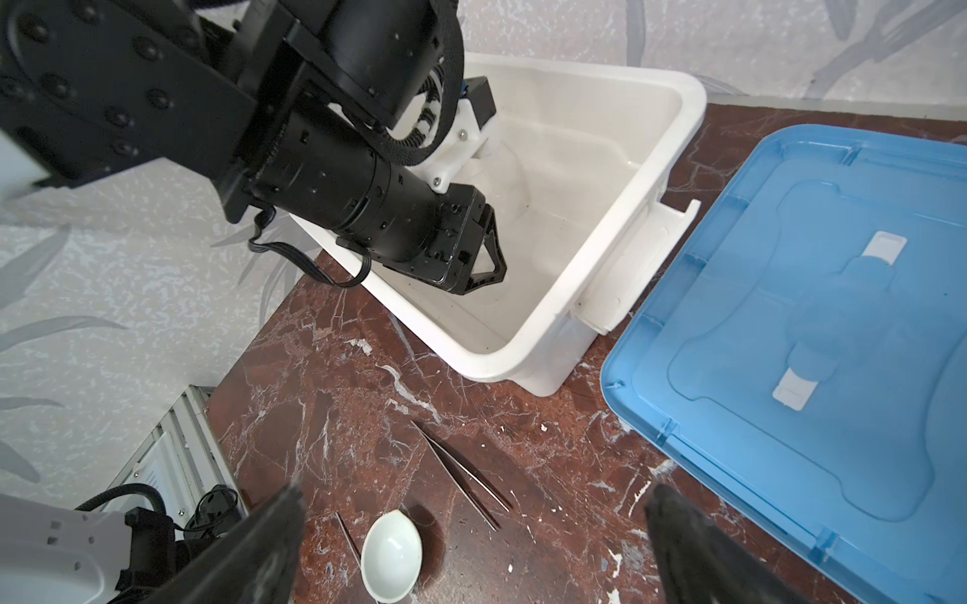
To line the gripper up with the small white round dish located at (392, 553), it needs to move seven centimetres left.
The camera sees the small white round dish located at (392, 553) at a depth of thirty-three centimetres.
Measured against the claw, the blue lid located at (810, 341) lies right.
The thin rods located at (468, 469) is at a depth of thirty-five centimetres.
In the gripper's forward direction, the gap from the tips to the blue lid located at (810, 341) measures seventeen centimetres.
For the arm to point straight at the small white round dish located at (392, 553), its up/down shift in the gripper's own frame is twenty-six centimetres down.
